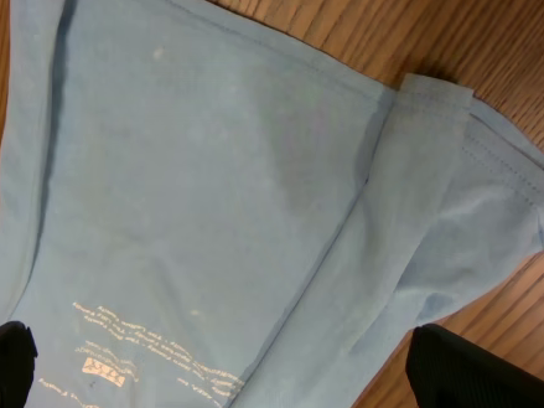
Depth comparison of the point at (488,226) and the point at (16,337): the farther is the point at (488,226).
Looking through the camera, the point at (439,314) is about 10.5 in away.
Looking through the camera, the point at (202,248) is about 10.8 in away.
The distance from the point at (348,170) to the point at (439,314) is 4.4 in.
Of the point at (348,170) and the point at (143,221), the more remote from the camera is the point at (143,221).
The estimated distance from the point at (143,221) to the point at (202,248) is 1.8 in.
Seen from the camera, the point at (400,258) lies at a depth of 9.4 in.
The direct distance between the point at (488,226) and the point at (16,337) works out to 9.3 in.
